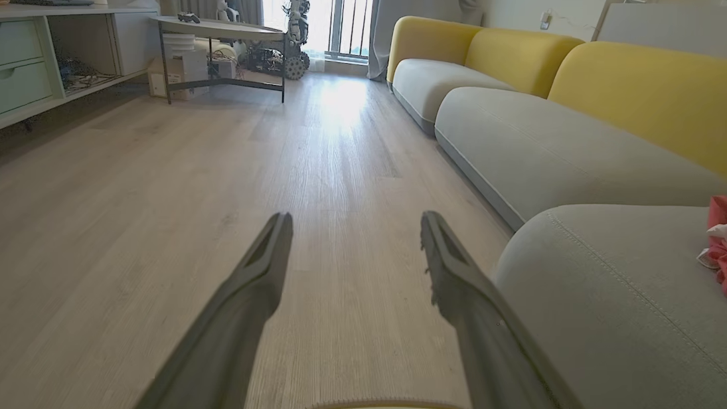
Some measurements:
(1) Distance of the spot at pixel (360,312) from the lens, in m? Roughly is fine. Answer in JSON.
Solution: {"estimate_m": 0.77}
(2) How far back from the spot at pixel (30,406) is the spot at pixel (420,24) along the optical axis, in m? Roughly is fine. Answer in JSON.
Solution: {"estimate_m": 2.11}
(3) Which sits further from the lens, the spot at pixel (358,76) or the spot at pixel (511,188)? Answer in JSON.
Solution: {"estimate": "spot at pixel (358,76)"}
(4) How far is the spot at pixel (545,325) from me, looking through this camera, in m? Roughly is fine. Answer in JSON.
Solution: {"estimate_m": 0.55}
(5) How far from the spot at pixel (511,188) is the spot at pixel (358,76), in m? Roughly is fine. Answer in JSON.
Solution: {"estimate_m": 2.81}
(6) Tell me the distance between the camera and the spot at pixel (396,16). Answer in m. Roughly is fine. Answer in JSON.
Solution: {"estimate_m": 3.17}
(7) what is distance between the spot at pixel (545,325) and the spot at pixel (420,24)
Answer in m. Roughly is fine. Answer in JSON.
Solution: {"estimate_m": 2.69}
